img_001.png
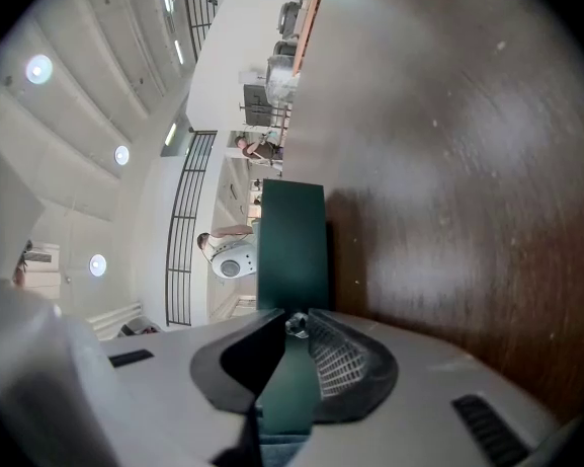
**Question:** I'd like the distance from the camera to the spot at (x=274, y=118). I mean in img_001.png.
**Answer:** 11.3 ft

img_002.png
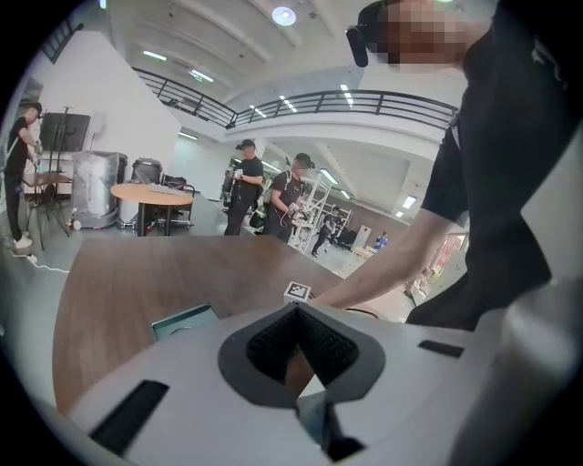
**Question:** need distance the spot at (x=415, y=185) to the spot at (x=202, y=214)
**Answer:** 16.5 ft

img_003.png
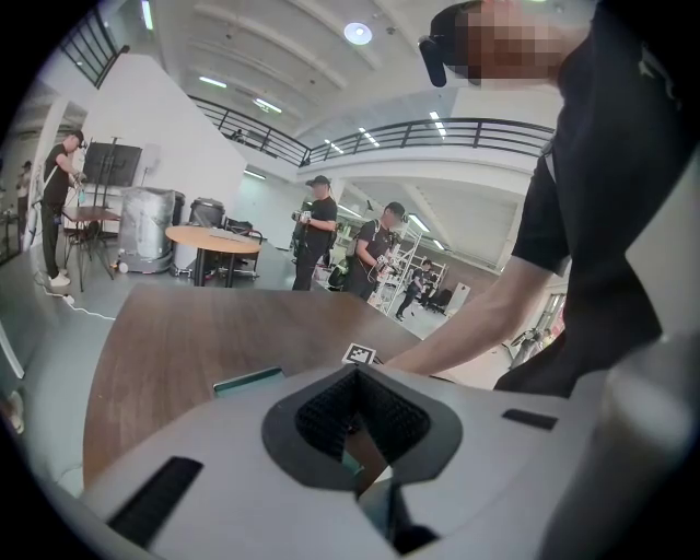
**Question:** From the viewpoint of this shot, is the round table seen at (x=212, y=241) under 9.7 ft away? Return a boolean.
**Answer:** true

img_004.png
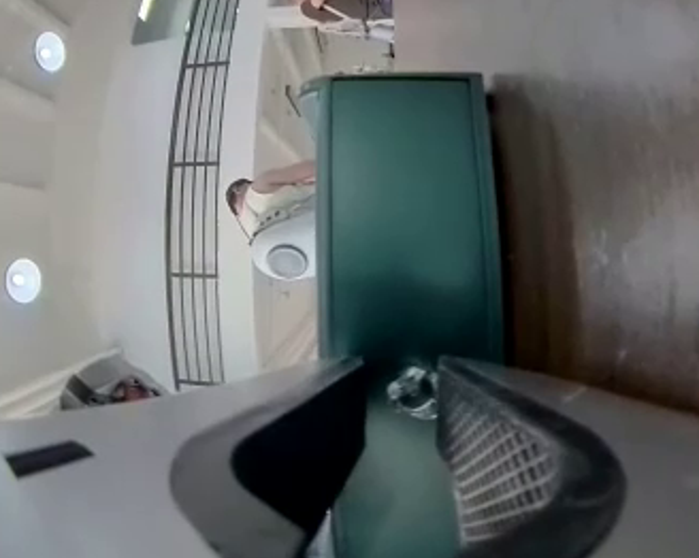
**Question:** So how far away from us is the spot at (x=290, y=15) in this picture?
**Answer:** 11.9 ft

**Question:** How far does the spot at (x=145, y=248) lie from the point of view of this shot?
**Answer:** 14.3 ft

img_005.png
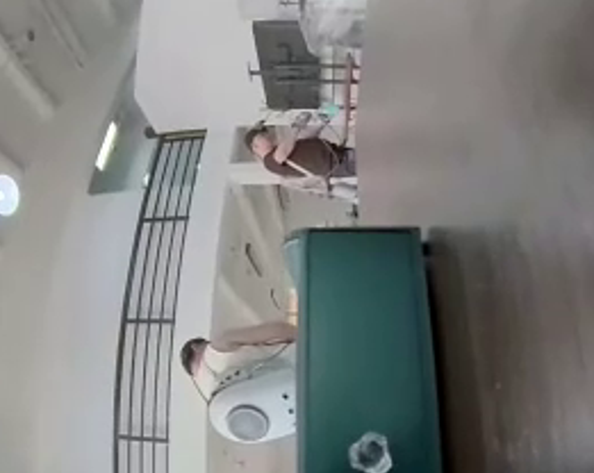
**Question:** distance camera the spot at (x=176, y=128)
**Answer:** 18.2 ft

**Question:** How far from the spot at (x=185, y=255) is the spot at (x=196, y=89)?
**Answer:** 7.4 ft

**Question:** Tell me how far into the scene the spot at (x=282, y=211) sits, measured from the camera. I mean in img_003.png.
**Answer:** 17.8 ft

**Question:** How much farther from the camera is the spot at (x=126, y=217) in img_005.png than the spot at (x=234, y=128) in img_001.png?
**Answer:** 3.6 ft

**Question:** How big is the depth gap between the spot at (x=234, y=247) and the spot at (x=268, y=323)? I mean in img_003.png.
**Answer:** 2.3 ft

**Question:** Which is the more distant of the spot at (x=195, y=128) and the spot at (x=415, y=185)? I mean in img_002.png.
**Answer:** the spot at (x=195, y=128)

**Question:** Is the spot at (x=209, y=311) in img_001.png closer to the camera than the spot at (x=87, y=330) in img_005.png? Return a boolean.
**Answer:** true

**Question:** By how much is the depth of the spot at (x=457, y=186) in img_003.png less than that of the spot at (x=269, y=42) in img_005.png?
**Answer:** 6.7 ft

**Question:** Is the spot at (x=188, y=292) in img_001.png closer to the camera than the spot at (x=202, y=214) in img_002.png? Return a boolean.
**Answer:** false

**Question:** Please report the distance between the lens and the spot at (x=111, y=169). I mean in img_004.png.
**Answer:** 13.7 ft

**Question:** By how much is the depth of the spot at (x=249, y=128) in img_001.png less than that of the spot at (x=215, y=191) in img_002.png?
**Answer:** 4.6 ft

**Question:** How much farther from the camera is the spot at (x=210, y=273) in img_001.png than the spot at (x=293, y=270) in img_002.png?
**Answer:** 10.6 ft

